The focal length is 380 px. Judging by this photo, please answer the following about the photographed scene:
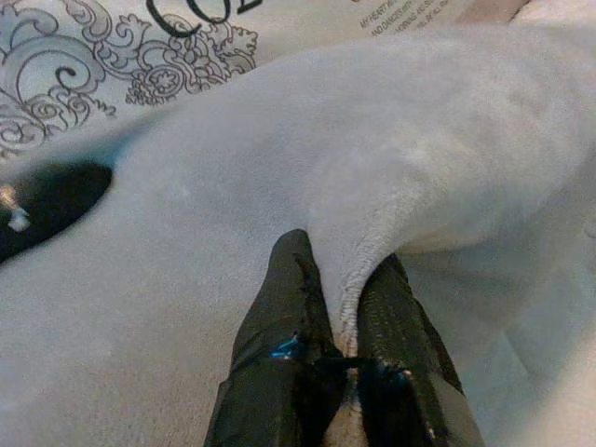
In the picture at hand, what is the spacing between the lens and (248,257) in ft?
0.364

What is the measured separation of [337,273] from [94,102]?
0.351 meters

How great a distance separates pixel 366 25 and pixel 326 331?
57.1 cm

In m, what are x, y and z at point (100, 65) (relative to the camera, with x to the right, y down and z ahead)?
(-0.182, -0.141, 0.343)

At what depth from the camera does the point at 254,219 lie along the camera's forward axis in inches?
4.67

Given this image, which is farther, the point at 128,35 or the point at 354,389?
the point at 128,35

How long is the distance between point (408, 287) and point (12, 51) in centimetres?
37.9

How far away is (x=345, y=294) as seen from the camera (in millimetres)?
66

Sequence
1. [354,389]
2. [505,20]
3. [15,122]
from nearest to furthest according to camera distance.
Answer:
[354,389]
[15,122]
[505,20]

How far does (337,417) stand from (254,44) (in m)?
0.444

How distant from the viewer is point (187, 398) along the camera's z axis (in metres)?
0.082

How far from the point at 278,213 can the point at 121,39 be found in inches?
13.15

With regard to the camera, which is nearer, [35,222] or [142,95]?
[35,222]

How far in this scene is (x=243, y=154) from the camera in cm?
13.3

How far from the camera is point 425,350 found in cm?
6.0

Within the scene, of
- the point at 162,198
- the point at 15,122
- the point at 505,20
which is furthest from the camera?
the point at 505,20

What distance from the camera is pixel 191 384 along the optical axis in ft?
0.275

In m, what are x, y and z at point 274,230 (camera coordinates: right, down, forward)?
(-0.007, 0.003, 0.113)

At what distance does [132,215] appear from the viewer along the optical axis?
0.459 ft

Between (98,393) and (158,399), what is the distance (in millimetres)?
14

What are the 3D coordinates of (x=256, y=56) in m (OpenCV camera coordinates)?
(-0.049, -0.190, 0.437)

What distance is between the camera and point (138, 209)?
14.1cm

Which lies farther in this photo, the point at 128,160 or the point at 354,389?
the point at 128,160
